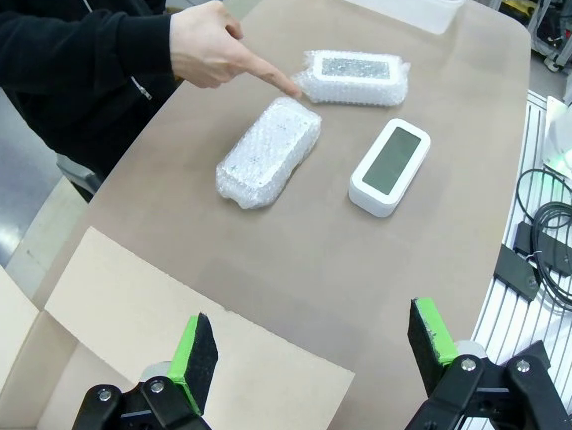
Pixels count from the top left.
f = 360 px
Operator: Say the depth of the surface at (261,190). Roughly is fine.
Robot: around 468 mm
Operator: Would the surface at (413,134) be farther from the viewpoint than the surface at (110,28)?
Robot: yep
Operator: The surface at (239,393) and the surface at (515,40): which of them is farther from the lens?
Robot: the surface at (515,40)
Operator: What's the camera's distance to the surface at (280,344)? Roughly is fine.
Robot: around 331 mm
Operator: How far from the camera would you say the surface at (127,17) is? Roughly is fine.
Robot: around 352 mm
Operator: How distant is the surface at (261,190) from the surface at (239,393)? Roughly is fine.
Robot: around 254 mm
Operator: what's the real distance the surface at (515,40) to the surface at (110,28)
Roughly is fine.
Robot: around 797 mm
